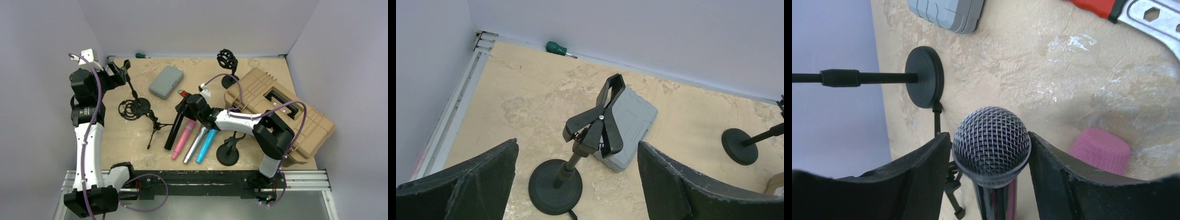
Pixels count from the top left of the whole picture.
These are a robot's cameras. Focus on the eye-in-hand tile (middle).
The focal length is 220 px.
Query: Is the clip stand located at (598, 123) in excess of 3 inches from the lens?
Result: Yes
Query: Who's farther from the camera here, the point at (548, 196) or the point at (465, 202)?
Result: The point at (548, 196)
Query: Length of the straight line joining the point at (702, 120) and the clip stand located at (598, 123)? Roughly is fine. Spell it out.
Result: Twenty-two inches
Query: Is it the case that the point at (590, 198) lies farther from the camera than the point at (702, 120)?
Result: No
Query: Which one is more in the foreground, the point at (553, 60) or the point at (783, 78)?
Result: The point at (553, 60)
